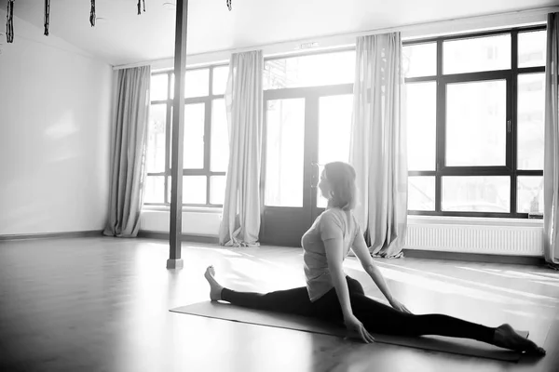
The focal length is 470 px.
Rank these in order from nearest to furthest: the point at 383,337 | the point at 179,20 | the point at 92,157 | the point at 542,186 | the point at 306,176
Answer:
the point at 383,337
the point at 179,20
the point at 542,186
the point at 306,176
the point at 92,157

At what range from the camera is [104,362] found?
1.84 meters

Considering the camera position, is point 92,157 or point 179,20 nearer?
point 179,20

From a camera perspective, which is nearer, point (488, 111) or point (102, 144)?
point (488, 111)

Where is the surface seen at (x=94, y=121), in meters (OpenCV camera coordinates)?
(-3.35, -1.17, 8.55)

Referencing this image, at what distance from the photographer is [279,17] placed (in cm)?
632

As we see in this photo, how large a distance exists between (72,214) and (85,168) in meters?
0.84

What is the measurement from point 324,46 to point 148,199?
14.0ft

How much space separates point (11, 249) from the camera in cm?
587

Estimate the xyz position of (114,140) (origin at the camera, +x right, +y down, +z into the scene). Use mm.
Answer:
(-3074, -840, 8781)

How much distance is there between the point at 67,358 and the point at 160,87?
745 cm

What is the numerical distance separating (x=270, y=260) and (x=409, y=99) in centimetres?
304

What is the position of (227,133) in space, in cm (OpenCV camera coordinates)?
(-83, -84, 758)

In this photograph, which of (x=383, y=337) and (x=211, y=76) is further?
(x=211, y=76)

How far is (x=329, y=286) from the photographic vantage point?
235 cm

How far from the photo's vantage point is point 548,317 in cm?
283

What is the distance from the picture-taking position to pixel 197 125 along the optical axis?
27.3 ft

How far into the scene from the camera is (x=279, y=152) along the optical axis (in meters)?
7.43

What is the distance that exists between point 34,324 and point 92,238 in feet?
19.3

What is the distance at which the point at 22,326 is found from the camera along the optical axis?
7.74 ft

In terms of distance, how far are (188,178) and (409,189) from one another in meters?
3.87

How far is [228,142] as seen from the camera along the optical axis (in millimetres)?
7520

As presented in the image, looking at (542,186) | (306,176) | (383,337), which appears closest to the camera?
(383,337)
